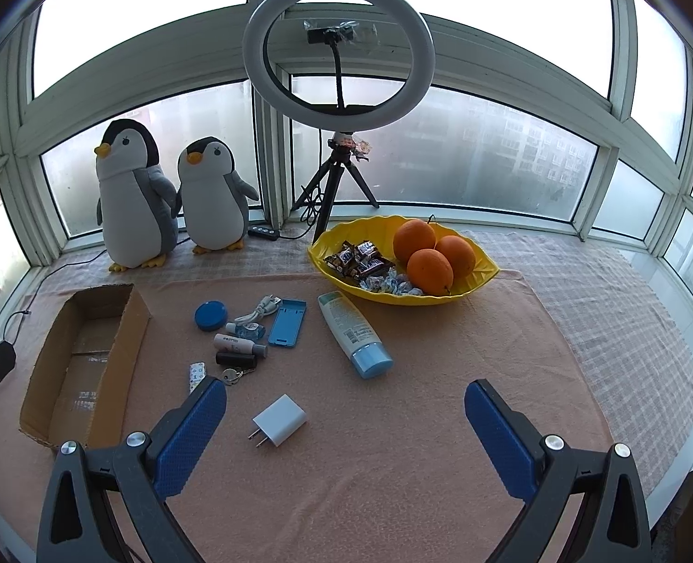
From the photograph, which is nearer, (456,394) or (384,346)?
(456,394)

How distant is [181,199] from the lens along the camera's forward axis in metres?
0.450

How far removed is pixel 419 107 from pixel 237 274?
47.3cm

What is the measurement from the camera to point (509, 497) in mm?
199

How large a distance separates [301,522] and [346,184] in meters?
0.595

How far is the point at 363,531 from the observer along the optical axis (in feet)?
0.612

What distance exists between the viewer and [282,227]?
0.572 m

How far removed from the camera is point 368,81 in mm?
432

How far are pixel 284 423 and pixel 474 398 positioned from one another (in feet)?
0.707

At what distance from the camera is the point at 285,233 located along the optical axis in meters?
0.553

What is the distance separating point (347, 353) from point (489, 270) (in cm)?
27.2

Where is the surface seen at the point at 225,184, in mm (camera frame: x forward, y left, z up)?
(436, 207, 169)

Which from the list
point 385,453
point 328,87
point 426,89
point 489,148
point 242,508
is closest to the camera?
point 242,508

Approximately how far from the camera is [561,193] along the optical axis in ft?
2.072

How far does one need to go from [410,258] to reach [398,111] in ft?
0.765

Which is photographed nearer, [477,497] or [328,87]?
[477,497]

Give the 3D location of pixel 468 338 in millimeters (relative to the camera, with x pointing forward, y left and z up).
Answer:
(370, -174, -79)

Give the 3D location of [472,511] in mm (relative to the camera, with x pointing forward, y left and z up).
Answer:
(194, -129, -230)

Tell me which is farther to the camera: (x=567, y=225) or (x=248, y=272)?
(x=567, y=225)

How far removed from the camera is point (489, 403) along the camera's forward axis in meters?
0.083

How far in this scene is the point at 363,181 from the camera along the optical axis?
0.523m

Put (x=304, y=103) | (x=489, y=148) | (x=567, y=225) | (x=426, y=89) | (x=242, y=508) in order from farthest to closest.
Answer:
(x=567, y=225), (x=489, y=148), (x=304, y=103), (x=426, y=89), (x=242, y=508)

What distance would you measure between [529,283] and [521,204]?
0.301 metres
